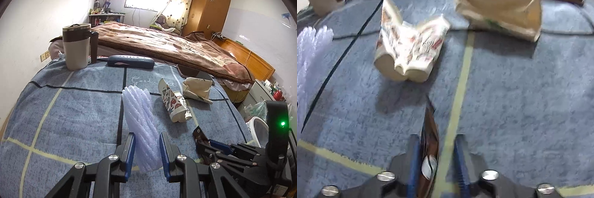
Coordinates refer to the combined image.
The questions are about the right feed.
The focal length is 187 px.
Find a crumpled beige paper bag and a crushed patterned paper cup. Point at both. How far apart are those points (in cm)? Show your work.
Crumpled beige paper bag: pixel (502, 9), depth: about 16.5 cm
Crushed patterned paper cup: pixel (408, 48), depth: about 15.7 cm
Offset in the image plane: about 10.2 cm
Depth offset = 16.5 - 15.7 = 0.8 cm
Distance = sqrt(offset in the image plane^2 + depth offset^2) = sqrt(10.2^2 + 0.8^2) = 10.2 cm
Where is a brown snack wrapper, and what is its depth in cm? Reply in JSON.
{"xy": [428, 151], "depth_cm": 11.5}
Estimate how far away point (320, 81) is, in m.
0.197
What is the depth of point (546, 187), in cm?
6.5
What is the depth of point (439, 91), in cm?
15.5
